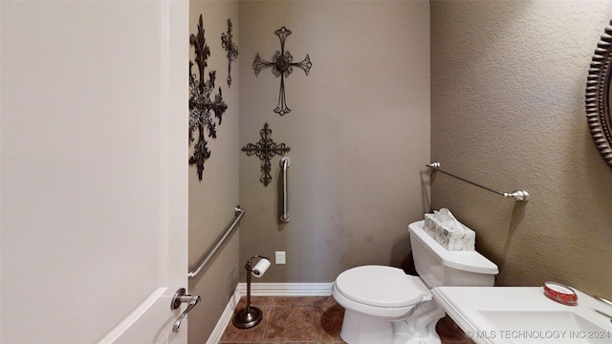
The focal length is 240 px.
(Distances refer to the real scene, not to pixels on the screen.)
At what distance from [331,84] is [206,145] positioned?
1103 mm

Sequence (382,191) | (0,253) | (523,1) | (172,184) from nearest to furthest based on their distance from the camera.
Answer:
1. (0,253)
2. (172,184)
3. (523,1)
4. (382,191)

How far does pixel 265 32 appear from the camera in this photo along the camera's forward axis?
1905 mm

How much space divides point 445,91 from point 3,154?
2012mm

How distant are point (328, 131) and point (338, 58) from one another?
574 mm

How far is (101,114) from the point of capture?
0.45m

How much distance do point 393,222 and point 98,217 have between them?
188 centimetres

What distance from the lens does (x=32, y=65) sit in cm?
34

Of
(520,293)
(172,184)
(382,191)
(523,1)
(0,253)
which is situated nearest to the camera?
(0,253)

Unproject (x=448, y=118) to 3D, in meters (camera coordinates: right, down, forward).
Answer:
(0.97, -0.37, 1.66)

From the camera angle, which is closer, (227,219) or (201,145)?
(201,145)

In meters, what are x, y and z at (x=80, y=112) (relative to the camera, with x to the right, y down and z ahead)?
(-0.38, -0.10, 0.41)

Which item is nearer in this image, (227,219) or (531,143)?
(531,143)

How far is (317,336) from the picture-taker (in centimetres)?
155

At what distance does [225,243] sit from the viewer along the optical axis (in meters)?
1.63

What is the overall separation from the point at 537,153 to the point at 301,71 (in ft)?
4.99

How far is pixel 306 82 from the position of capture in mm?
1910

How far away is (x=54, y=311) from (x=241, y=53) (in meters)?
1.93

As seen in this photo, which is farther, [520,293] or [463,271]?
[463,271]

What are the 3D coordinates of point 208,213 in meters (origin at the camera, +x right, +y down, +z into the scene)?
(-0.55, 0.23, 1.37)

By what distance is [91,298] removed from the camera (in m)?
0.43

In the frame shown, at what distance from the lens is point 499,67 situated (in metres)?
1.21

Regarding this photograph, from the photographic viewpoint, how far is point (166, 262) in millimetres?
656
